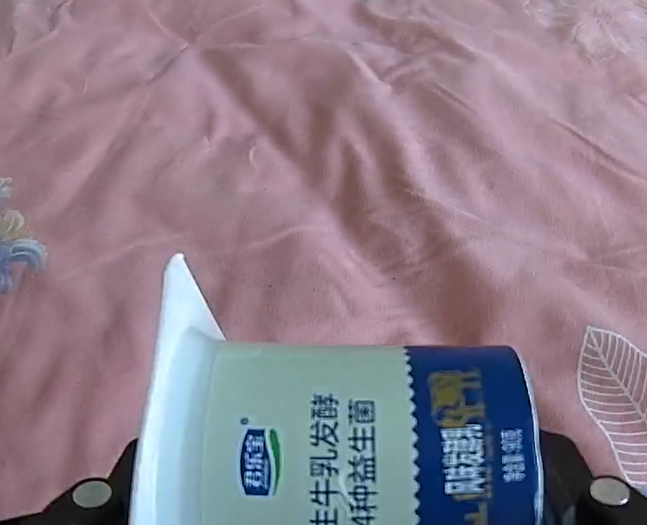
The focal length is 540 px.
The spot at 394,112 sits 36.0cm from the camera.
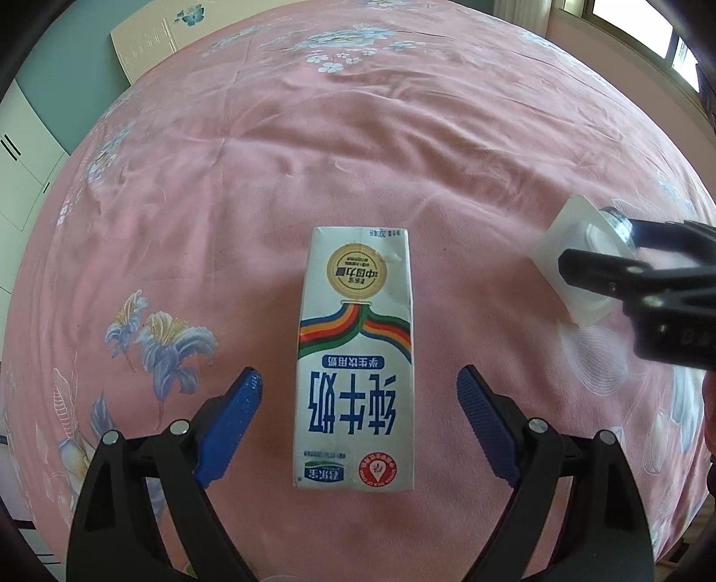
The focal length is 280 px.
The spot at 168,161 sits 24.2cm from the camera.
